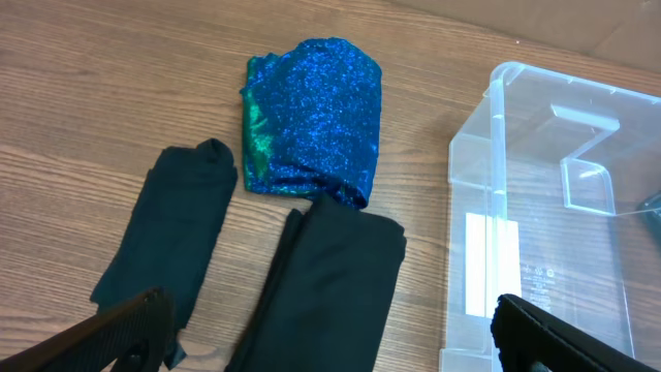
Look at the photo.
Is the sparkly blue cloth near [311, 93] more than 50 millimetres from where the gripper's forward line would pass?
No
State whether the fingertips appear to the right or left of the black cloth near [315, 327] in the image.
Right
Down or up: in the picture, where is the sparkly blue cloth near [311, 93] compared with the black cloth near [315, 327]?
Up
